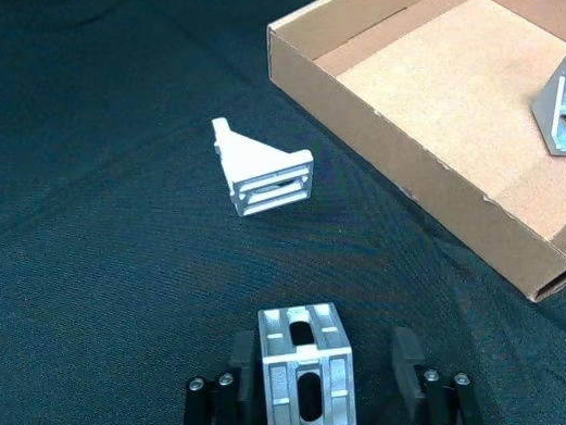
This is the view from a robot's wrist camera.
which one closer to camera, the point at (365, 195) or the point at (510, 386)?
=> The point at (510, 386)
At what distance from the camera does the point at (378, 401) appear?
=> Roughly 7.1 inches
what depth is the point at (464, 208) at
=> Roughly 7.9 inches
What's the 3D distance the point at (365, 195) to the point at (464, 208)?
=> Roughly 2.0 inches
